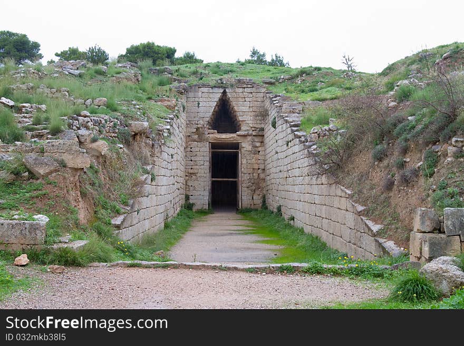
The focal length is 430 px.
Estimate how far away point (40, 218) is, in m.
6.898
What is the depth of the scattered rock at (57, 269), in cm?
619.5
